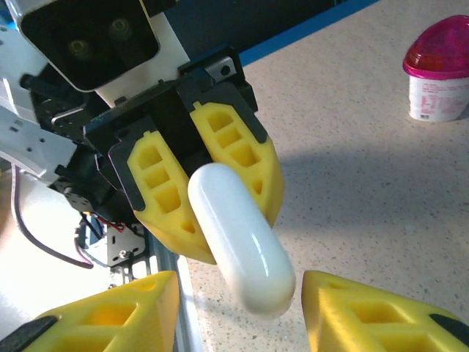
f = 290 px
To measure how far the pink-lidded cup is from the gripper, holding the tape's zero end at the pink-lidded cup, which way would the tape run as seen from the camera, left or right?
left
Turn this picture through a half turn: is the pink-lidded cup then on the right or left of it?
left
